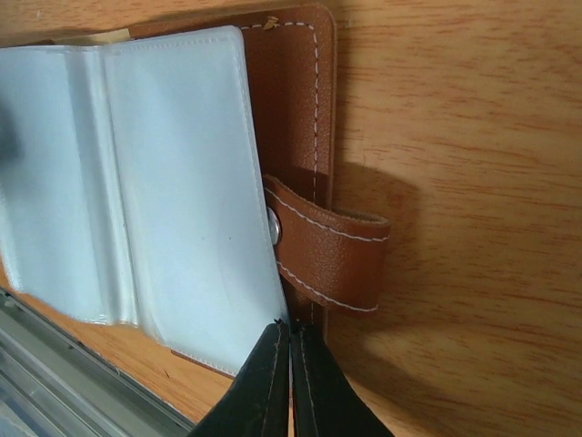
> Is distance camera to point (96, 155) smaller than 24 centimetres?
Yes.
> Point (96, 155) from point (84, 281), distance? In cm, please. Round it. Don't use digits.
Five centimetres.
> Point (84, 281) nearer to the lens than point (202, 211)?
No.
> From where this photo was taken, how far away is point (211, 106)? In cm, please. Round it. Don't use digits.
Eight centimetres.
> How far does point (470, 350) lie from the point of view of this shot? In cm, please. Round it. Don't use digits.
Eight centimetres.
